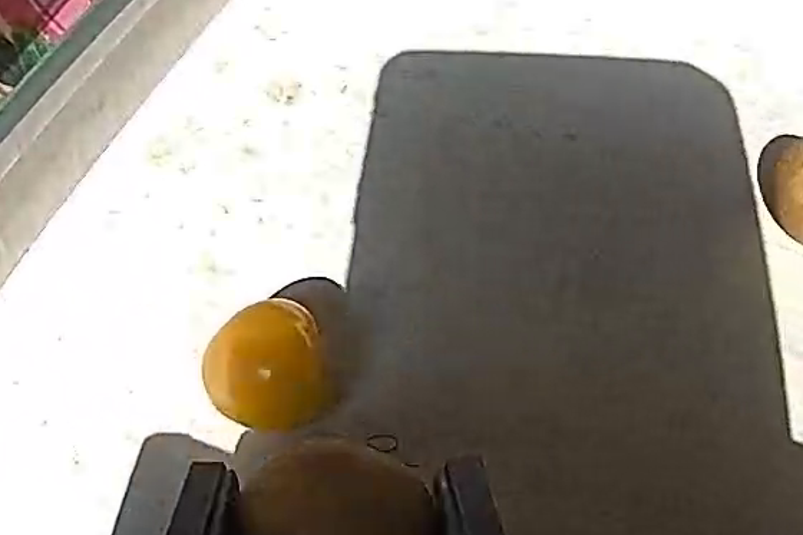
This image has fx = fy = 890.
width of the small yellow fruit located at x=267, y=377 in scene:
2.0cm
